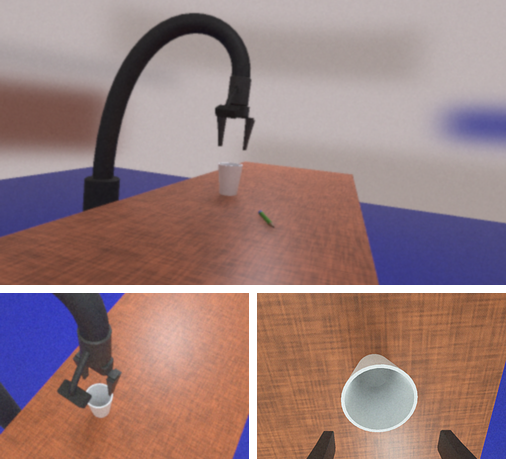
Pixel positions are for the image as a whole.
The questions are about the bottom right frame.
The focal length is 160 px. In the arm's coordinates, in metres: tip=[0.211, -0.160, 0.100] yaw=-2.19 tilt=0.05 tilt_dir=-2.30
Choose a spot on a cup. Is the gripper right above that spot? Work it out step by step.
Cup: pixel (378, 395)
Spot straight below the gripper: (374, 374)
Gap right in the image ≈ 0.004 m
Gap up in the image ≈ -0.021 m
Image right, in the arm's axes = (cos(yaw), sin(yaw)) = (cos(-2.19), sin(-2.19)) = (-0.580, -0.814)
Image up, in the arm's axes = (-sin(yaw), cos(yaw)) = (0.814, -0.580)
Move = gap right · image right + gap up · image up = 0.004 · (-0.580, -0.814) + (-0.021) · (0.814, -0.580) = (-0.019, 0.009) m
New position = tip + move = (0.211, -0.160) + (-0.019, 0.009) = (0.192, -0.151) m
Length of the move = √((-0.019)² + 0.009²) = 0.021 m
Lined up (within 0.02 m)? 0.021 ≥ 0.02, so no
